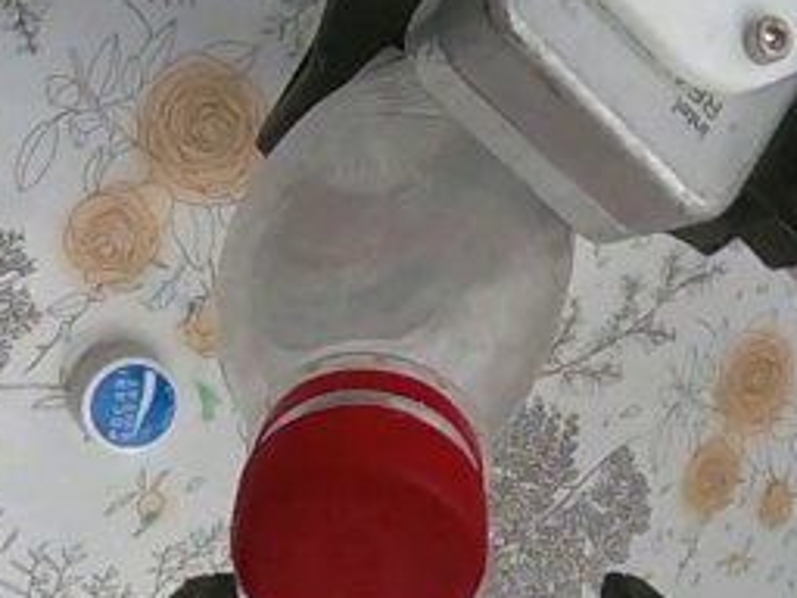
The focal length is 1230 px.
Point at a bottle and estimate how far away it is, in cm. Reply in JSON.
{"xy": [396, 275], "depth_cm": 17.7}
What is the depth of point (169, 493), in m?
0.377
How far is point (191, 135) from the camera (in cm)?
35.2
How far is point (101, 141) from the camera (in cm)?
34.1
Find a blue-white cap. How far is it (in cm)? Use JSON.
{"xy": [126, 393], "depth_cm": 34.8}
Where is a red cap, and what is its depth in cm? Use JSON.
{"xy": [359, 512], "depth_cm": 14.2}
